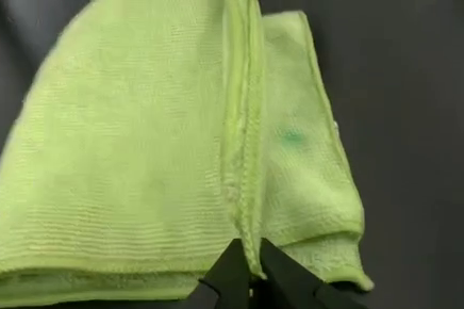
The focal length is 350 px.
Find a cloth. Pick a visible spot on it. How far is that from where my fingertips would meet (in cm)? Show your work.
Where the fingertips would meet: at (249, 252), depth ≈ 10.9 cm
Cloth: at (172, 156), depth ≈ 14.2 cm
Ahead = object depth - fingertip depth = 14.2 - 10.9 = 3.3 cm
Right of the fingertips ≈ -2.8 cm
Down from the fingertips ≈ -3.4 cm
Straight-line distance = √(ahead² + right² + down²) = √(3.3² + (-2.8)² + (-3.4)²) = 5.5 cm
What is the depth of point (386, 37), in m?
0.190
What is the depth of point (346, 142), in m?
0.153
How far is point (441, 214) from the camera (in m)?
0.129
